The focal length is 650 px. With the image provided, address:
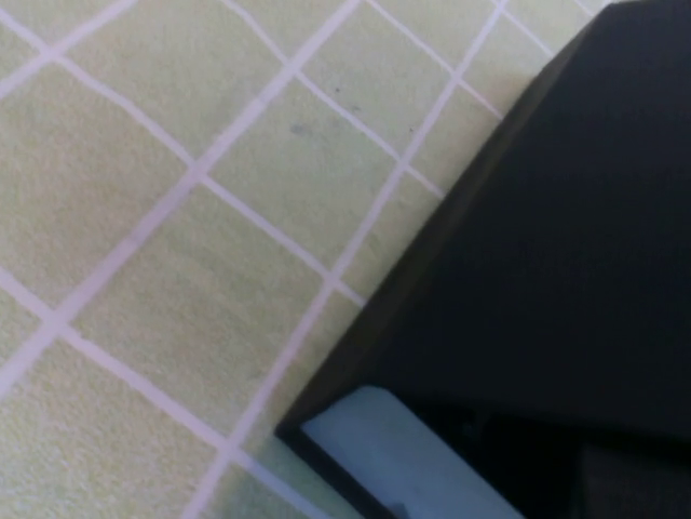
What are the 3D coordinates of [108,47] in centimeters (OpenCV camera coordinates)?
(-5.3, -5.1, 15.1)

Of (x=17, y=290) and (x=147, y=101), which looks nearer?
(x=17, y=290)

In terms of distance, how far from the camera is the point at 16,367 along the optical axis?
11.4 centimetres

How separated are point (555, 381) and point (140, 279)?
0.272 feet

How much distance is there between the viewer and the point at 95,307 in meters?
0.125

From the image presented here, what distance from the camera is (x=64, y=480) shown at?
11.1 cm

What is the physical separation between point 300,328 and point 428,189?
0.201 ft

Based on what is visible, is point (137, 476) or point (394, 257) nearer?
point (137, 476)

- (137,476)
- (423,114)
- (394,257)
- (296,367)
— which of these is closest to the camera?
(137,476)

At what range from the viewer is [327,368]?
132 millimetres

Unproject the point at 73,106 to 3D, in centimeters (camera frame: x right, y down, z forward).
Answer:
(-5.7, -3.4, 14.0)

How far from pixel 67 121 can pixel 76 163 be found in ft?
0.034

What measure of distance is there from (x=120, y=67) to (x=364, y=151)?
0.064m

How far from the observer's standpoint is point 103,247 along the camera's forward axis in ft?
0.427

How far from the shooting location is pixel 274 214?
0.505 ft

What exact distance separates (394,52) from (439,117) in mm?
25

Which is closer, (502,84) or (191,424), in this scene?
(191,424)

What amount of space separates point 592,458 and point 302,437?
0.196 ft

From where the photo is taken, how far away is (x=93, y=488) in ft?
0.368

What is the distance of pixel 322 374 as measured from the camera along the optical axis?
132mm

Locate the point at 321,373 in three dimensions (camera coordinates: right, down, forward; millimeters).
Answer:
(-4, 22, 135)

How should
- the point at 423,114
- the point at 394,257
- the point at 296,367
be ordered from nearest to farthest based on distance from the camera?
the point at 296,367 → the point at 394,257 → the point at 423,114

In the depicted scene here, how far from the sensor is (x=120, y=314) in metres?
0.127
